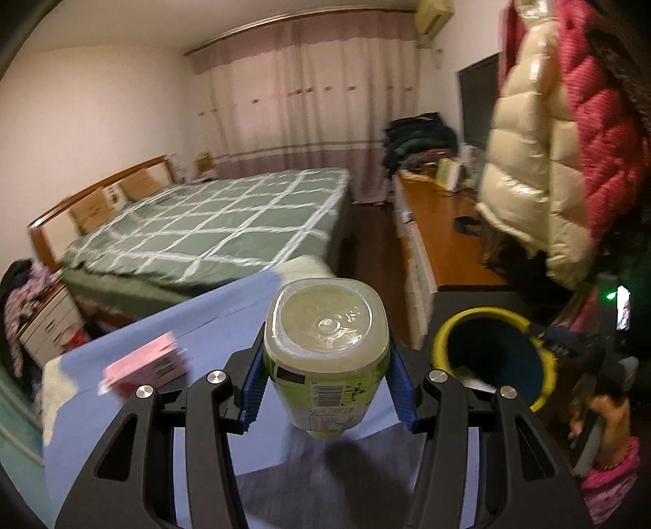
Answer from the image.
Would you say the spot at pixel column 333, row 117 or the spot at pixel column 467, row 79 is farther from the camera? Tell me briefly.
Farther: the spot at pixel column 333, row 117
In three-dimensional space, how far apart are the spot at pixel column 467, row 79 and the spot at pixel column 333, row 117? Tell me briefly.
Straight line: 5.6 feet.
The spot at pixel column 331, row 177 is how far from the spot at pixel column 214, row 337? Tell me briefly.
That's roughly 5.6 feet.
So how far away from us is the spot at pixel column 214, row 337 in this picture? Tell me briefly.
Close to 1.1 feet.
